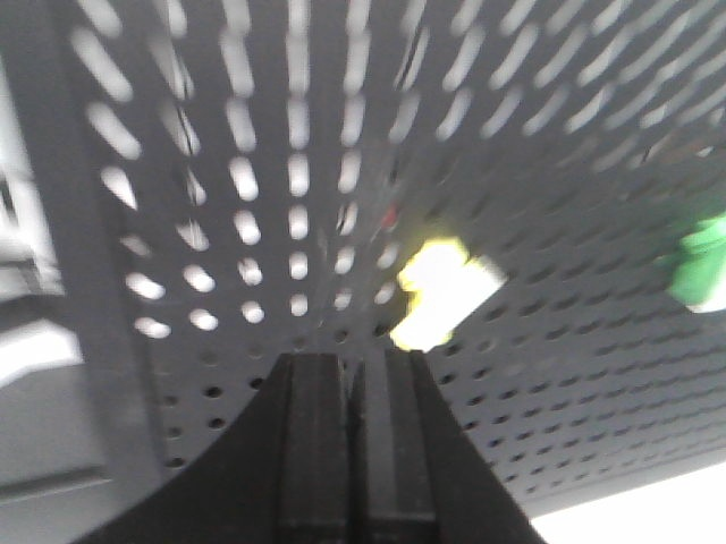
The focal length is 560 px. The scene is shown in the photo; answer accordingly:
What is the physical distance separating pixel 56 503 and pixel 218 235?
6.68 inches

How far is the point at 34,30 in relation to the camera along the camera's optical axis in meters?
0.141

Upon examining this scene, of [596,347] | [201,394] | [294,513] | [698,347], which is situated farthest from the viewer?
[698,347]

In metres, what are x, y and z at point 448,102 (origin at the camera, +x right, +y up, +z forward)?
(0.032, 0.048, 0.184)

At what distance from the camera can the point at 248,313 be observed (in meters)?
0.200

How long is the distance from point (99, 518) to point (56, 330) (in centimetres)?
11.0

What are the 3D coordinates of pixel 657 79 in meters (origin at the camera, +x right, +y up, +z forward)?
(0.112, 0.062, 0.206)

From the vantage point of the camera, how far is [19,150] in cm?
15.6

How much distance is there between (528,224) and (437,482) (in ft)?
0.520

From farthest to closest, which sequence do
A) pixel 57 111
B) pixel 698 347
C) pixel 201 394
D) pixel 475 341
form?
pixel 698 347 → pixel 475 341 → pixel 201 394 → pixel 57 111

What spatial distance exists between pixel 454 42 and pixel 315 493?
145 mm

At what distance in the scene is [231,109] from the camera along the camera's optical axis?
164 millimetres

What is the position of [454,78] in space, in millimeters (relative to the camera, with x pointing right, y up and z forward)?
(33, 55, 180)

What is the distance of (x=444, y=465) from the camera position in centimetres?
7.9

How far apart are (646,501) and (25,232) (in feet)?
1.198

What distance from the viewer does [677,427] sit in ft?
1.067

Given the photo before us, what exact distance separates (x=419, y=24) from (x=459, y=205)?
0.215 feet

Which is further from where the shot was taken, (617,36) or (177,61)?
(617,36)

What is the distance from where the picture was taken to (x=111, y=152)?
0.161 metres

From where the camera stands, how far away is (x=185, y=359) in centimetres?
20.3

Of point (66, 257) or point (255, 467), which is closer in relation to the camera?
point (255, 467)

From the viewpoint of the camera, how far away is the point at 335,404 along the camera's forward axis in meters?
0.088

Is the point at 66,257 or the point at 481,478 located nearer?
the point at 481,478
